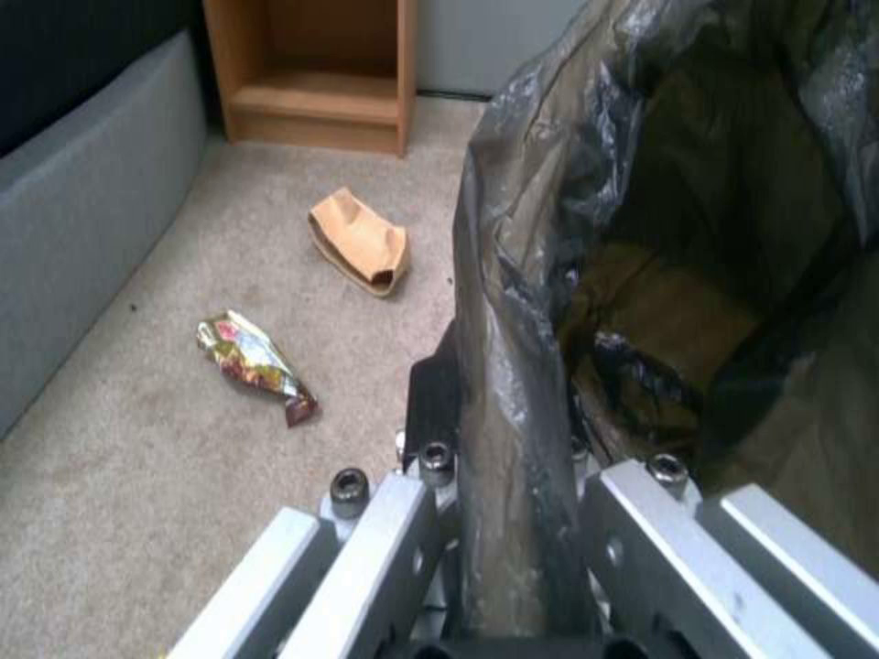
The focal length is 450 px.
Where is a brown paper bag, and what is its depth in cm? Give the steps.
Pixel: (362, 243)
Endpoints: (313, 207), (403, 272)
Size in the image = √((403 - 313)² + (272 - 207)²) = 111 px
Actual size ≈ 18.3 cm
Distance from the camera = focal length · actual size / size in the image = 450 · 18.3 / 111 = 74.2 cm
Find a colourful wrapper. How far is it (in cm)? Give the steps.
Pixel: (233, 341)
Endpoints: (209, 318), (308, 417)
Size in the image = √((308 - 209)² + (417 - 318)²) = 140 px
Actual size ≈ 18.6 cm
Distance from the camera = focal length · actual size / size in the image = 450 · 18.6 / 140 = 59.8 cm
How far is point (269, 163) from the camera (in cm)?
93.5
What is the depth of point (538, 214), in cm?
11.5
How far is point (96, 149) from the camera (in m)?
0.600
